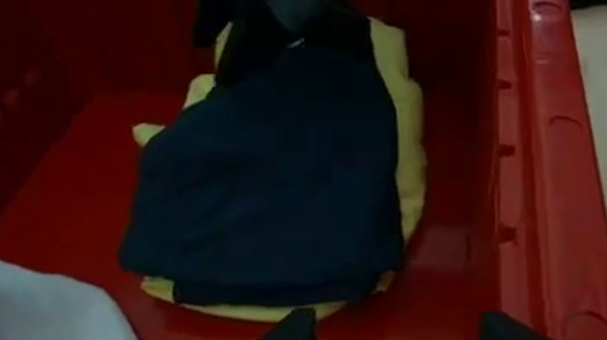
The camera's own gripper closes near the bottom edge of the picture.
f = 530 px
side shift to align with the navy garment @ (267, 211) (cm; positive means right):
-5.5
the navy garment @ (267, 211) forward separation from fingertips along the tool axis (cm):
14.6
